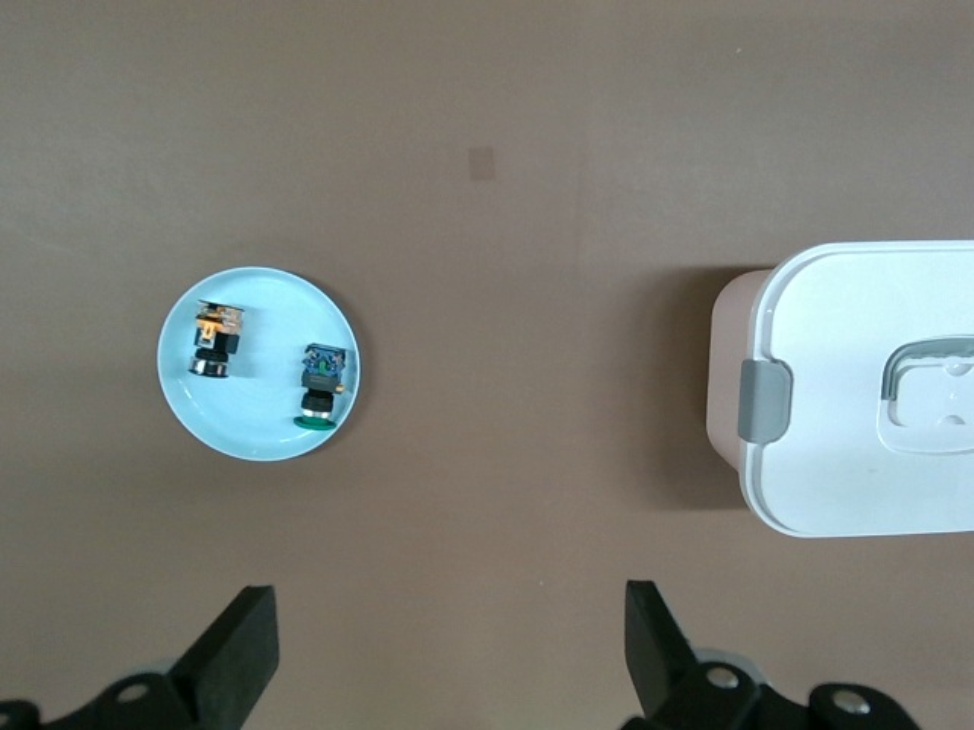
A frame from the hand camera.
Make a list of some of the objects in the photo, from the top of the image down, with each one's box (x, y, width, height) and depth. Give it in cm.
white plastic storage box: [708, 240, 266, 297]; 45.3 cm
light blue plate: [157, 268, 204, 193]; 57.3 cm
small toy figure: [189, 300, 55, 77]; 52.3 cm
small toy figure: [294, 344, 51, 86]; 54.7 cm

